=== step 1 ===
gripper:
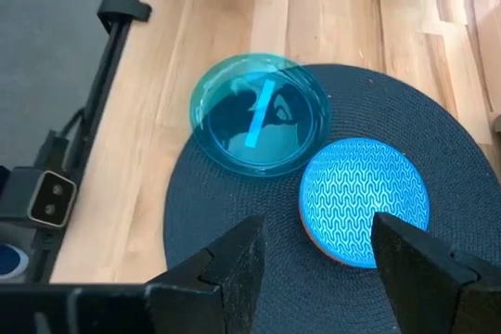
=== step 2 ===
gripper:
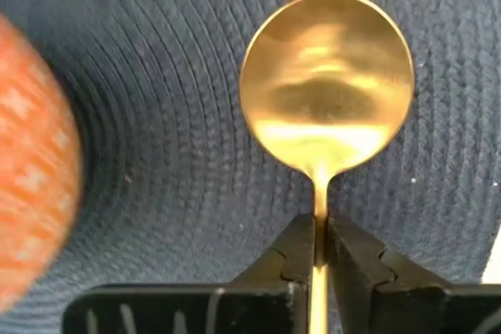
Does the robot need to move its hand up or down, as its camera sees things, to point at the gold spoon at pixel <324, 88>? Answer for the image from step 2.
Up.

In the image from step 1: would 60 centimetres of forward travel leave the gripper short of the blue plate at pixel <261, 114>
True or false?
False.

